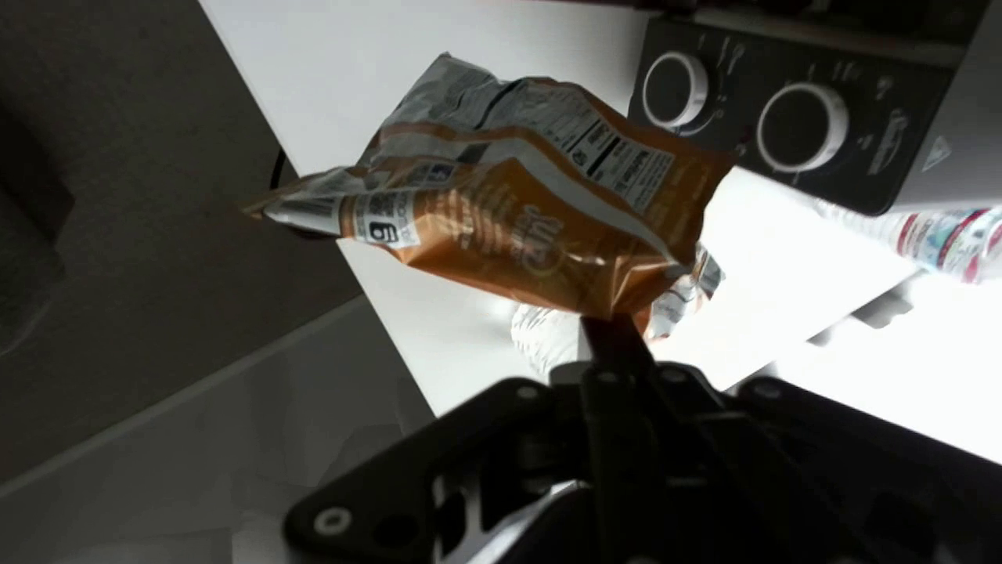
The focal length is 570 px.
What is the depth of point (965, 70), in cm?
24.7
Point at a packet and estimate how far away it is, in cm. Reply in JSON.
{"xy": [534, 198], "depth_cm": 15.3}
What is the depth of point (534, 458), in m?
0.122
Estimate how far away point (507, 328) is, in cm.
49.3
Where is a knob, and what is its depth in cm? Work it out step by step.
Pixel: (805, 114)
Edges: (757, 127), (848, 127)
Size in the image = 848 - 757 = 91 px
Real size ≈ 4.4 cm
Distance from the camera = focal length · real size / size in the image = 570 · 4.4 / 91 = 27.6 cm
